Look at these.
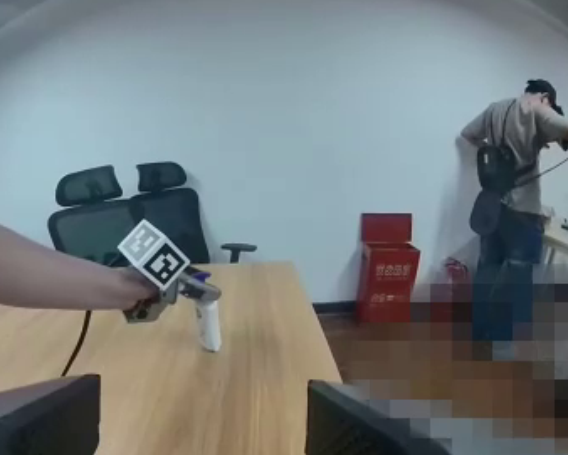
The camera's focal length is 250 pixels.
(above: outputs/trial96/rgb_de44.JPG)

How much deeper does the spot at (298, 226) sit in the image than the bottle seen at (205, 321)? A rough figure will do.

The spot at (298, 226) is more remote from the camera than the bottle seen at (205, 321) by 4 ft.

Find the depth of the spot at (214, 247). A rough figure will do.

The distance between the lens and the spot at (214, 247) is 5 ft.

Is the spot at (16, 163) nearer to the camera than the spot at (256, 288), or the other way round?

The spot at (256, 288) and the spot at (16, 163) differ in depth, and the closer of them is the spot at (256, 288).

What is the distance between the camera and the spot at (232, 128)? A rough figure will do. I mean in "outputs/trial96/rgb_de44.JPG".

The spot at (232, 128) sits 5 ft from the camera.

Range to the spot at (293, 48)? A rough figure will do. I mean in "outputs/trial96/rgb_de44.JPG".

The scene depth at the spot at (293, 48) is 5 ft.

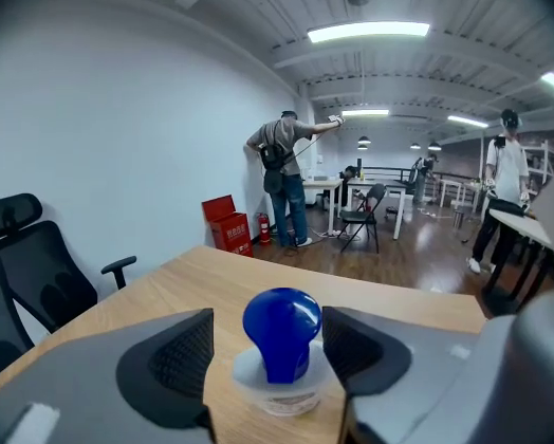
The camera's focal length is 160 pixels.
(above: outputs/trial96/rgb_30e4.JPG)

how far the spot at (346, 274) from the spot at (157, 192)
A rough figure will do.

The 3D distance between the spot at (346, 274) and the spot at (157, 192) comes to 5 ft.

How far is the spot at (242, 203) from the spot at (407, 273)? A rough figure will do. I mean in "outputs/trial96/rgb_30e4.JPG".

The spot at (242, 203) and the spot at (407, 273) are 6 ft apart.

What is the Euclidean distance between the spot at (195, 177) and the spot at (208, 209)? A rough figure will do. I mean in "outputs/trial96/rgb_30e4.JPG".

A string stretched from the spot at (195, 177) to the spot at (208, 209) would measure 1 ft.

